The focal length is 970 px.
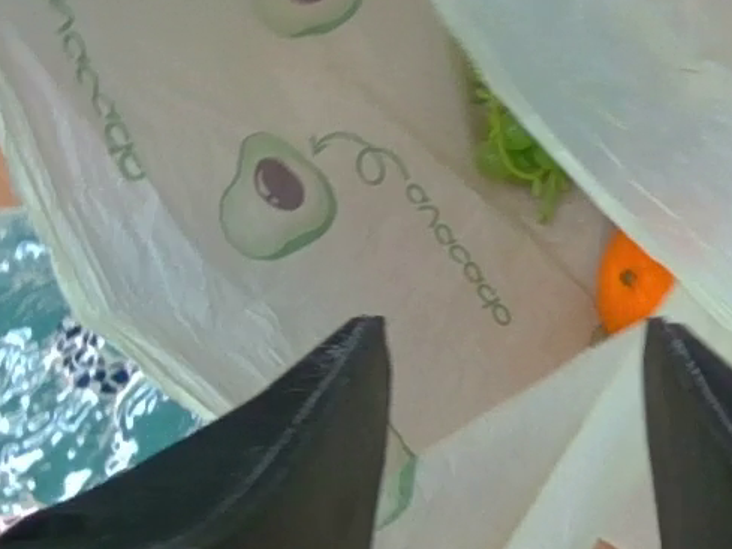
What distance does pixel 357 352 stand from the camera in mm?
130

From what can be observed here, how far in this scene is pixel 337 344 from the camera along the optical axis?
0.437 feet

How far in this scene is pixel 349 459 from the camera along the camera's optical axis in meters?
0.119

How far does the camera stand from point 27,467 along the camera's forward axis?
429 mm

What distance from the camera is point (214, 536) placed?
0.242 ft

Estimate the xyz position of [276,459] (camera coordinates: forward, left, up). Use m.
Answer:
(0.094, 0.008, -0.017)

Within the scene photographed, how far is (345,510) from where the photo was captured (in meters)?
0.117

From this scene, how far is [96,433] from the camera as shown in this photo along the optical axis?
431 mm

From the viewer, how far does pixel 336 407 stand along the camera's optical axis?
0.372 feet

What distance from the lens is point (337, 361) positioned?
126mm
